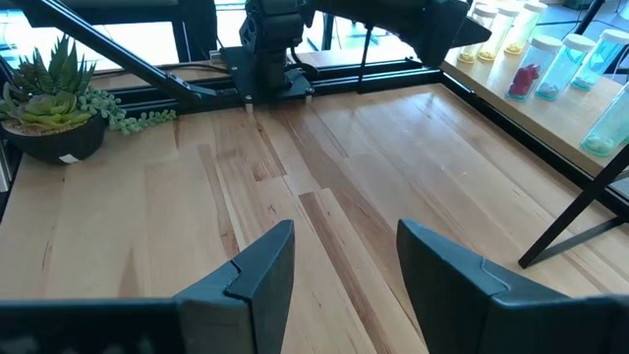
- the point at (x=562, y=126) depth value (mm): 309
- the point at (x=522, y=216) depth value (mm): 419
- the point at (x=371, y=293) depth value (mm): 320
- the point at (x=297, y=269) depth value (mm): 331
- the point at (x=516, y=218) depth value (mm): 415
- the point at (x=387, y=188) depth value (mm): 432
